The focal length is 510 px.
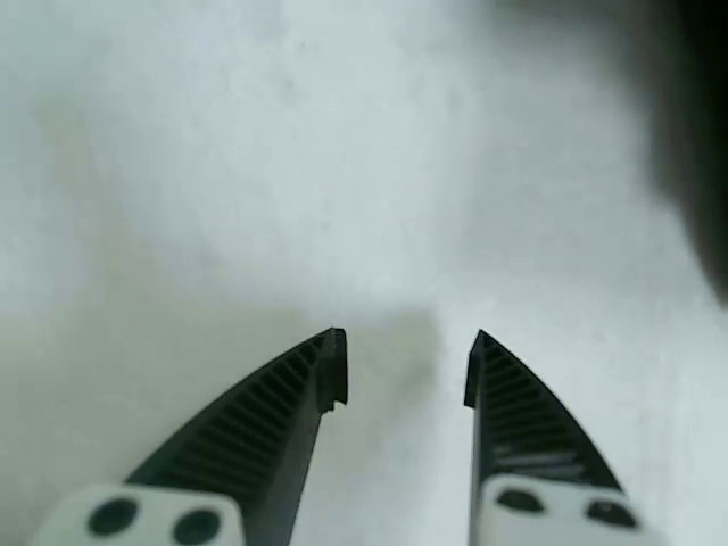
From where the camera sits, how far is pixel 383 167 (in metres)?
0.142

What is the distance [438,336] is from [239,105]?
0.084m

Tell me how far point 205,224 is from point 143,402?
0.049 m

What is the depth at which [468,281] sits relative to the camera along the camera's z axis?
0.459ft

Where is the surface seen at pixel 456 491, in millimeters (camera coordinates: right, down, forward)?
(21, 57, 134)

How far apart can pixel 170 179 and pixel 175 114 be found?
0.018 meters

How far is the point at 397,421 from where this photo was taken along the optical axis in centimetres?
13.5

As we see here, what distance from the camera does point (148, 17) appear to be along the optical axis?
0.144 m

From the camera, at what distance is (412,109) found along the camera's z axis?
0.144 meters

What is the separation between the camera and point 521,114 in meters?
0.145

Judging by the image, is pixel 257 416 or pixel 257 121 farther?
pixel 257 121

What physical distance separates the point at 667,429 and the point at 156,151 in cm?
15.7

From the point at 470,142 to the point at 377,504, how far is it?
0.100m

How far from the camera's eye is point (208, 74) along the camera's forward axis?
143mm

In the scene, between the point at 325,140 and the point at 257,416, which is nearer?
the point at 257,416

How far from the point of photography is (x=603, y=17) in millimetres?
148

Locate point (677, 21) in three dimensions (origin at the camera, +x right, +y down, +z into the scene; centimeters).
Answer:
(8.7, -7.3, 14.8)

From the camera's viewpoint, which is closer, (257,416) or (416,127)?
(257,416)

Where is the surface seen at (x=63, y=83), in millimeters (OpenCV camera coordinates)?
(-87, -53, 142)

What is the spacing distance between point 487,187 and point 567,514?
3.65 inches

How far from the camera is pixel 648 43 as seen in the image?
0.485 ft
